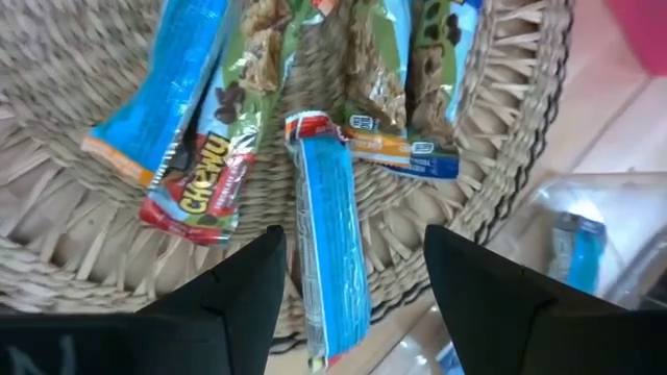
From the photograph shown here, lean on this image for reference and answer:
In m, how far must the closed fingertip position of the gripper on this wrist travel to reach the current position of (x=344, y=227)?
0.049

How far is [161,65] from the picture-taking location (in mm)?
127

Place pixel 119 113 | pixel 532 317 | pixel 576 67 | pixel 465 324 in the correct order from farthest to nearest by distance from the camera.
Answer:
pixel 576 67, pixel 119 113, pixel 465 324, pixel 532 317

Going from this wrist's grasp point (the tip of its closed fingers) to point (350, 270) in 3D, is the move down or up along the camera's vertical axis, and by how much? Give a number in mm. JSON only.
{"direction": "down", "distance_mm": 23}

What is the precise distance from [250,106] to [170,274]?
0.089 meters

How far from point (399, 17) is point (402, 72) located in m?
0.025

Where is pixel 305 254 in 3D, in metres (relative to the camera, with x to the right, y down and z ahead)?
(-0.012, 0.033, 0.161)

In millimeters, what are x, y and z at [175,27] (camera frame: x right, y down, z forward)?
(-59, -59, 127)

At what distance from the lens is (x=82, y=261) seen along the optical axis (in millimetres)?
149

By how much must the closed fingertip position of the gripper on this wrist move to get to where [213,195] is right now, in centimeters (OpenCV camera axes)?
(-5.7, -1.4, 2.6)

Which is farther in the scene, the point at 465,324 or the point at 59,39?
the point at 59,39

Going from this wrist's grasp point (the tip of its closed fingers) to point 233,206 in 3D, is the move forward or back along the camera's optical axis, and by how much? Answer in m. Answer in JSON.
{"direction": "forward", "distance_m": 0.037}

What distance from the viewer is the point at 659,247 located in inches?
10.48

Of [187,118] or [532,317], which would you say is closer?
[532,317]

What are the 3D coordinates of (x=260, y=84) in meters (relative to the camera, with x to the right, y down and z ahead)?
(-0.029, -0.040, 0.137)

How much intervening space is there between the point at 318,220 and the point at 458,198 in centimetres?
9.5

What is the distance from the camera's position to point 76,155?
144mm

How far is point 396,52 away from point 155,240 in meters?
0.141

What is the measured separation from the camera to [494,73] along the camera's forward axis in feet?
0.652

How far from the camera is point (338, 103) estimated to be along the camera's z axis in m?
0.171

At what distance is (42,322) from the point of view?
3.4 centimetres

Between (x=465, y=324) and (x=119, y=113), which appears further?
(x=119, y=113)

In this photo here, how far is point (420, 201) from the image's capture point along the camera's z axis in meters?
0.195

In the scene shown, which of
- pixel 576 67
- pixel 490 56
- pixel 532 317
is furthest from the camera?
pixel 576 67

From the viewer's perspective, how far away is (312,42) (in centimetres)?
16.5

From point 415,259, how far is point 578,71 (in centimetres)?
16.8

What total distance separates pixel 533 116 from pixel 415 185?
91 mm
